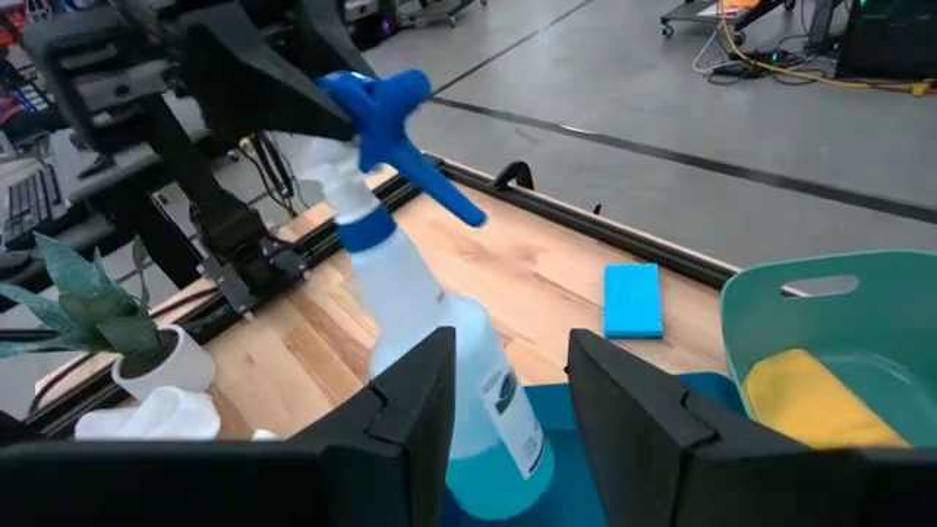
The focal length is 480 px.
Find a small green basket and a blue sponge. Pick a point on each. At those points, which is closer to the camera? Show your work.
Small green basket: pixel (864, 328), depth ≈ 43.1 cm
Blue sponge: pixel (633, 314), depth ≈ 54.0 cm
Compare the depths: 43.1 < 54.0
Closer to the camera: small green basket
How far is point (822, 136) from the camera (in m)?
2.096
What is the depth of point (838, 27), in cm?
268.1
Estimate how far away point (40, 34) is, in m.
0.181
